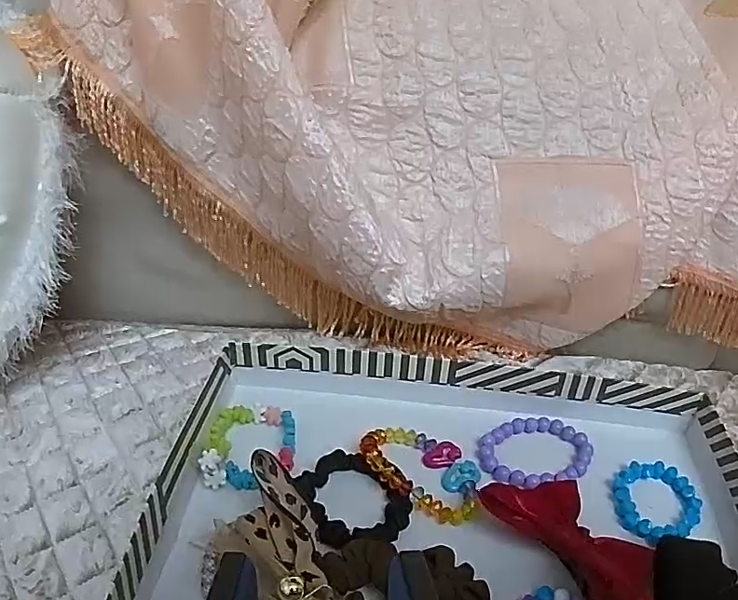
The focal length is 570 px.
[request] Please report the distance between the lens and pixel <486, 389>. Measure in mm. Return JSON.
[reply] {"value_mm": 359}
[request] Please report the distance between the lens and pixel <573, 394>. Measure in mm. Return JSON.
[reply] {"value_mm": 353}
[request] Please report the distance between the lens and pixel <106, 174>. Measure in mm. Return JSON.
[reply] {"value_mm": 431}
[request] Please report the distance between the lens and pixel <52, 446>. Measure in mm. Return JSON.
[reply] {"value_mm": 328}
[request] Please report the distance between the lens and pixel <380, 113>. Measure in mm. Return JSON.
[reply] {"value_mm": 397}
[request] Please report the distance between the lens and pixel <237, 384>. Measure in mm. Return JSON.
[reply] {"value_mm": 374}
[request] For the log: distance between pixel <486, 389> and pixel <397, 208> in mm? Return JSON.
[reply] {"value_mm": 140}
